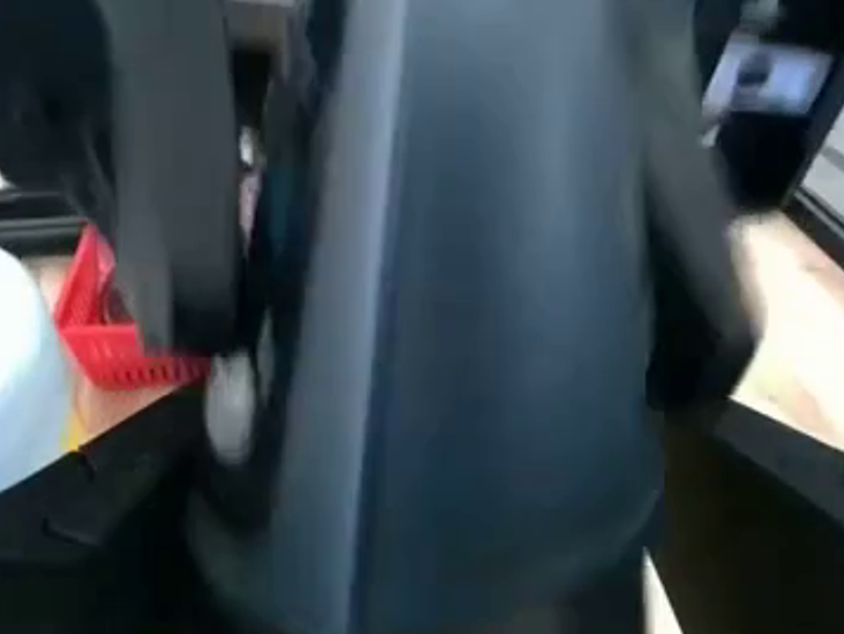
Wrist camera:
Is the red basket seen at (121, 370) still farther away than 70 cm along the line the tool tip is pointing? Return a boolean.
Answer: false
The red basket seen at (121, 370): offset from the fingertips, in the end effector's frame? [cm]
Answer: left 15.0 cm; down 16.2 cm; forward 29.6 cm
